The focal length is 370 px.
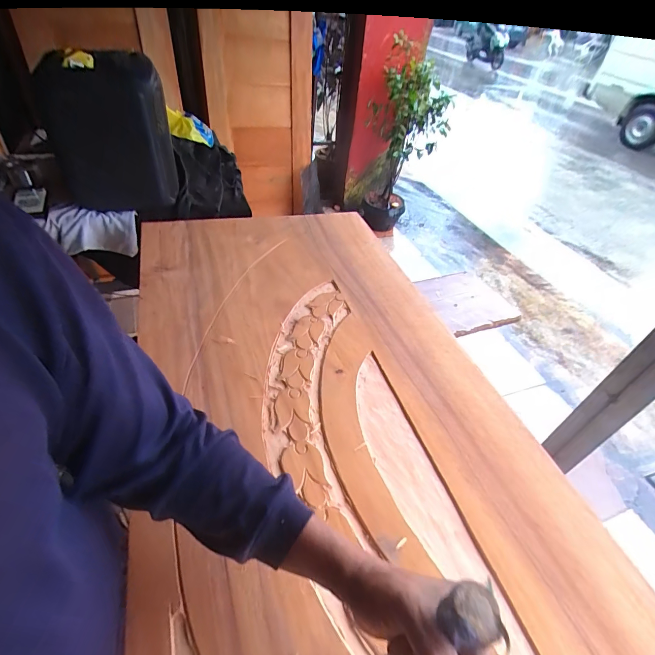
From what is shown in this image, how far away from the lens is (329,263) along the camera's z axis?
0.908 m

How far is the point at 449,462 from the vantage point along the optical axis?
0.550 metres

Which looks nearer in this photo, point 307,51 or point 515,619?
point 515,619

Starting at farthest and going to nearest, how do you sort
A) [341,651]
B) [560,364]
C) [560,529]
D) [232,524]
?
1. [560,364]
2. [560,529]
3. [341,651]
4. [232,524]

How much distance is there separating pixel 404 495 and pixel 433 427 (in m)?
0.127

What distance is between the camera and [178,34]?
159.8 centimetres

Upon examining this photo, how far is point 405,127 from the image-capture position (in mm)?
2416

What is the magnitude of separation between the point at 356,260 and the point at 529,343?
172.9 cm

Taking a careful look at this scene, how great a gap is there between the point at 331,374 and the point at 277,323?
0.153 metres

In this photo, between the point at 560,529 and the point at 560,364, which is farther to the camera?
the point at 560,364

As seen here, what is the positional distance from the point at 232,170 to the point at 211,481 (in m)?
1.075

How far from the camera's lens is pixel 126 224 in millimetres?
973

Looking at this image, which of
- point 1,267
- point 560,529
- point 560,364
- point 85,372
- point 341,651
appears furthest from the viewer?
point 560,364

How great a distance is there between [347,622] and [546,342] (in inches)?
89.90

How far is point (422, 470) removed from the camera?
0.541 m

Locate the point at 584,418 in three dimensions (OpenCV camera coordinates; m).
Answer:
(0.731, 0.258, 1.056)

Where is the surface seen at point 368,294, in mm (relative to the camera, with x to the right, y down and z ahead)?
(90, -74, 822)

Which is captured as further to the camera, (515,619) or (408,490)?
(408,490)

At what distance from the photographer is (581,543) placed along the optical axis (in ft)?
1.567

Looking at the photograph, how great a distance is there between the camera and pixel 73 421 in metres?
0.255

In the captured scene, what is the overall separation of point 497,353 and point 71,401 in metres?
2.056

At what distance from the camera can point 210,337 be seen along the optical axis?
676 millimetres

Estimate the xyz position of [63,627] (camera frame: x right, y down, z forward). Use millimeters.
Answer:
(-180, 205, 254)
